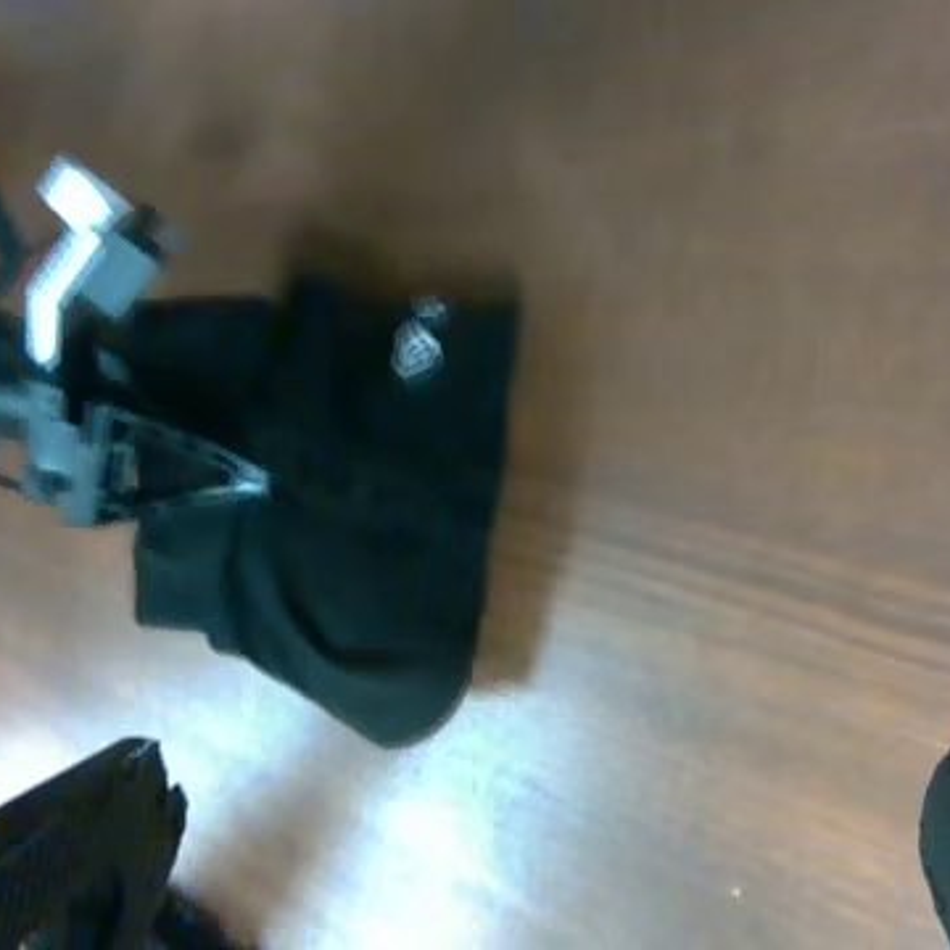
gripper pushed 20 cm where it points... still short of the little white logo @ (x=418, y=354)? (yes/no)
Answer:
yes
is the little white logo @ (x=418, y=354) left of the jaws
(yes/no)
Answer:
yes
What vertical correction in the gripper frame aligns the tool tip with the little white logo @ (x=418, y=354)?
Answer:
4.3 cm down
